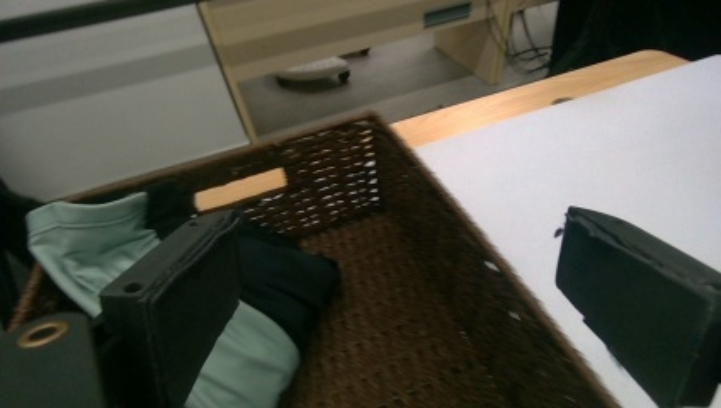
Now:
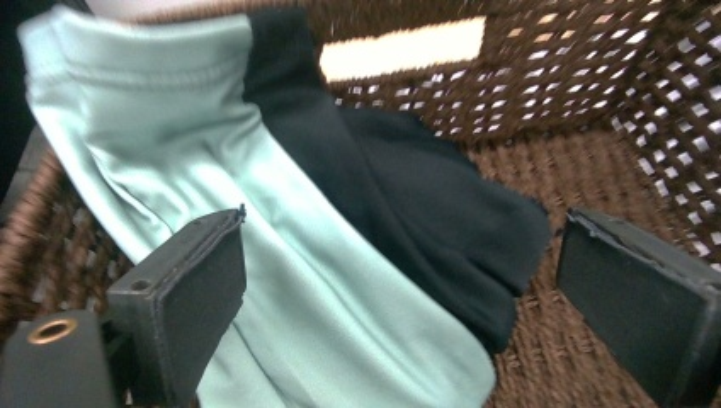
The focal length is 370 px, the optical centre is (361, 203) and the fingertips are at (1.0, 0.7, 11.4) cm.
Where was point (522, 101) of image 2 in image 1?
[325, 204]
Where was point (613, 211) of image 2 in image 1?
[386, 257]
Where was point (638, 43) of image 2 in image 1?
[373, 166]
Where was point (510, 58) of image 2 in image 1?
[305, 183]
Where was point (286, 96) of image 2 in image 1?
[172, 222]
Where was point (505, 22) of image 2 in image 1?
[292, 167]
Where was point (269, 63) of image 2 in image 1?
[158, 208]
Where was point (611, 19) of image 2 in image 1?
[349, 158]
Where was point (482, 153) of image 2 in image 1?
[310, 239]
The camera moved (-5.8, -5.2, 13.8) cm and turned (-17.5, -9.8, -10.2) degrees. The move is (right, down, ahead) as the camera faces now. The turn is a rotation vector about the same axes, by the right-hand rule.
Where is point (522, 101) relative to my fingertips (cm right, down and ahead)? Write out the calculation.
Match in image 1: (325, 204)
Lens distortion: small
Corrected for the turn = (325, 204) rotated by (17.5, 9.8, 10.2) degrees = (399, 87)
Shift in x = 399 - 522 = -123 px
Pixels from centre = 399 - 361 = 38 px
Depth = (focal length × move right - pixels from centre × move ahead) / shift = (370 × (-5.8) - 38 × 13.8) / (-123) = (-2146 - 524.4) / (-123) = -2670.4 / (-123) = 21.7 cm
Right of the camera = (x - centre x) × depth / focal length = (522 - 361) × 21.7 / 370 = 9.4 cm
Down from the camera = (y - centre y) × depth / focal length = (101 - 203) × 21.7 / 370 = -6.0 cm
Offset = (right, down, depth) - fingertips = (9.4, -6.0, 21.7) - (1.0, 0.7, 11.4) = (8.4, -6.7, 10.3) cm
Between the fingers? no
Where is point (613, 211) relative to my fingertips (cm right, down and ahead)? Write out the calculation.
Match in image 1: (386, 257)
Lens distortion: small
Corrected for the turn = (386, 257) rotated by (17.5, 9.8, 10.2) degrees = (451, 153)
Shift in x = 451 - 613 = -162 px
Pixels from centre = 451 - 361 = 90 px
Depth = (focal length × move right - pixels from centre × move ahead) / shift = (370 × (-5.8) - 90 × 13.8) / (-162) = (-2146 - 1242) / (-162) = -3388 / (-162) = 20.9 cm
Right of the camera ≈ 14.4 cm
Down from the camera ≈ 0.4 cm
Offset = (right, down, depth) - fingertips = (14.4, 0.4, 20.9) - (1.0, 0.7, 11.4) = (13.4, -0.3, 9.5) cm
Between the fingers? no
